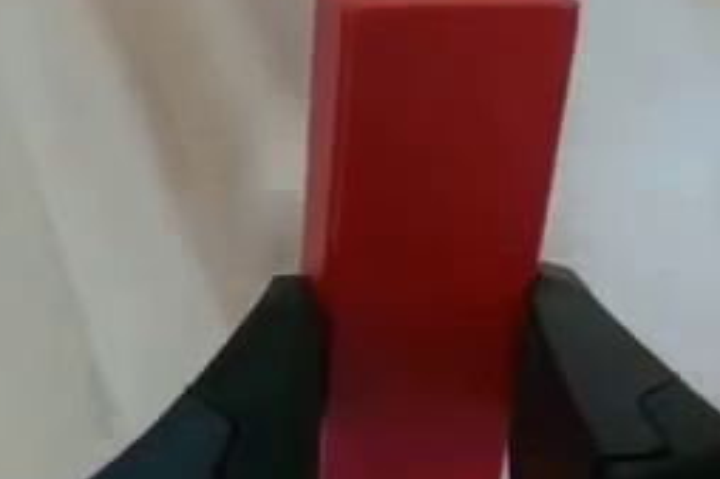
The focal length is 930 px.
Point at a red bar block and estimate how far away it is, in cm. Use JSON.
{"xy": [446, 46], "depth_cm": 8.7}
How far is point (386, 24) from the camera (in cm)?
8.7
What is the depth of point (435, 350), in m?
0.091
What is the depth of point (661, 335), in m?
0.260
